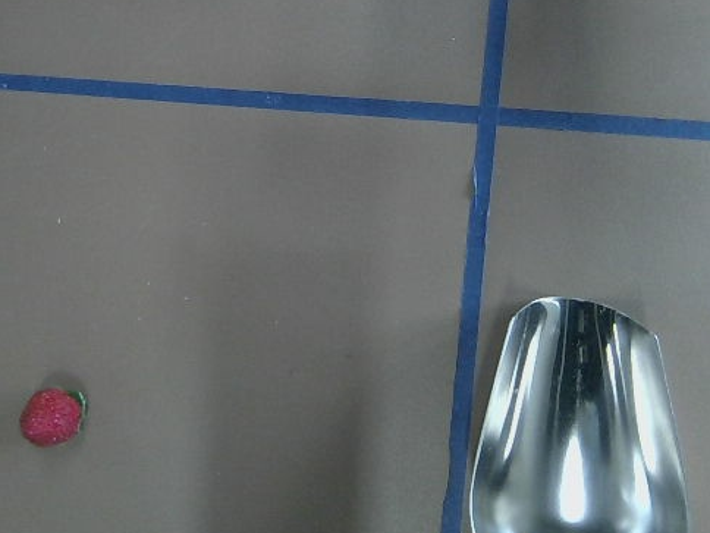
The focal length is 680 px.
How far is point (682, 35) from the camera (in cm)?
35.7
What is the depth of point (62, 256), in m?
0.399
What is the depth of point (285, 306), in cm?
37.7
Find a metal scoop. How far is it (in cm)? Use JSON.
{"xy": [583, 429], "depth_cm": 33.3}
